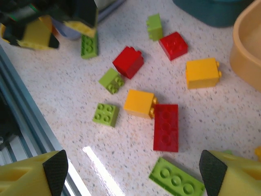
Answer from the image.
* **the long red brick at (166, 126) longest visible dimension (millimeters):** 63
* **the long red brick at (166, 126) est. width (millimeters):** 32
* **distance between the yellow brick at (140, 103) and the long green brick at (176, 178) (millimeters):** 106
